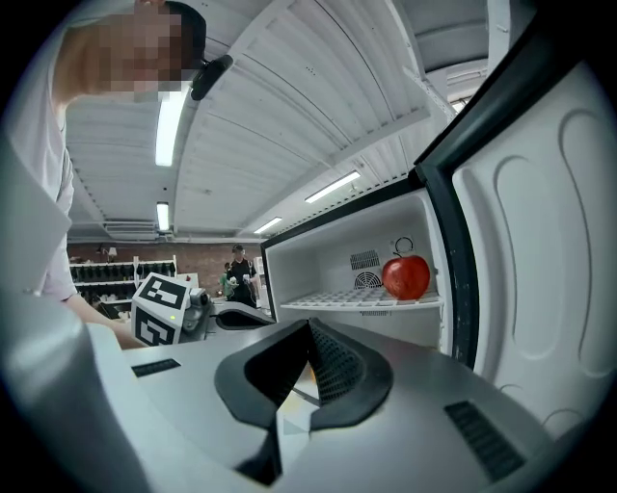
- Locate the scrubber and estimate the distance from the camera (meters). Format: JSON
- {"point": null, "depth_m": null}
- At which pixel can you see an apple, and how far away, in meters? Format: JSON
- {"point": [405, 276], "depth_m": 0.19}
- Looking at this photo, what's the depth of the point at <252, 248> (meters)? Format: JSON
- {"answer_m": 4.54}
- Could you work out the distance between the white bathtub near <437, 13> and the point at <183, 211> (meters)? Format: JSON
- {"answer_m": null}
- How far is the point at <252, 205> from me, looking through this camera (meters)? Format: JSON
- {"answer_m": 3.31}
